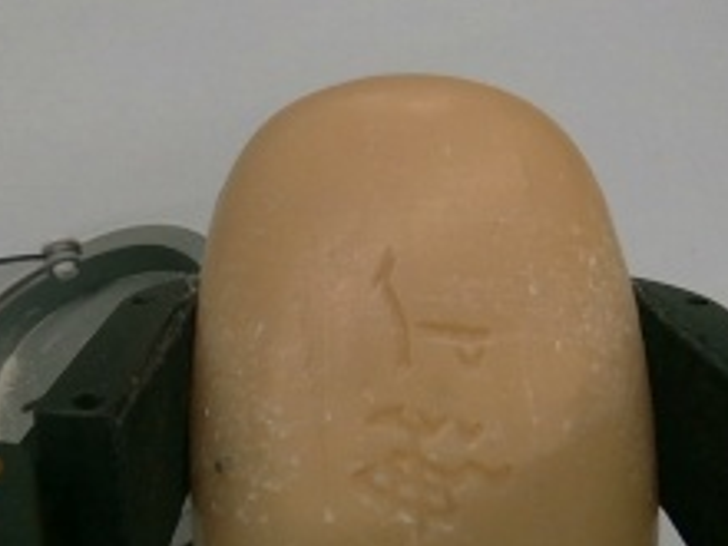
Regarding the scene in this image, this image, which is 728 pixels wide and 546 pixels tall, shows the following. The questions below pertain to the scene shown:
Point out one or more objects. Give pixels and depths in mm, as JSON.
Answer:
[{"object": "smooth tan oval soap bar", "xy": [425, 388], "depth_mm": 73}]

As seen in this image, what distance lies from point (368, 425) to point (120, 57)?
9.66 inches

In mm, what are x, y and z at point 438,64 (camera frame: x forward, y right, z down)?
(281, 29, -81)

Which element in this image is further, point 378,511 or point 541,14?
point 541,14

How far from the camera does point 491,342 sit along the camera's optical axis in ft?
0.248

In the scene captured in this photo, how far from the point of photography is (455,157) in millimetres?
84

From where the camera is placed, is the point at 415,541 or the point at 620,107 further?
the point at 620,107

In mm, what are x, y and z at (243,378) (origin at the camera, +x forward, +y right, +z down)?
(78, -13, 12)

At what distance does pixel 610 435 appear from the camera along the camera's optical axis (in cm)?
7.7

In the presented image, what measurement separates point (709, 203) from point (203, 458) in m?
0.226

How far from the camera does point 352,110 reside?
0.293ft

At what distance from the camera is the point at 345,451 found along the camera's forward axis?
72mm

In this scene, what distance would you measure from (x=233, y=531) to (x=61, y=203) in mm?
196

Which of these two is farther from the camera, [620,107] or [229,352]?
[620,107]

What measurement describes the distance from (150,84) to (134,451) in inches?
8.96

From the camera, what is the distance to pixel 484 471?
0.234ft

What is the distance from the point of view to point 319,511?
71mm

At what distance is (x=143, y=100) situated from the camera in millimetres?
266
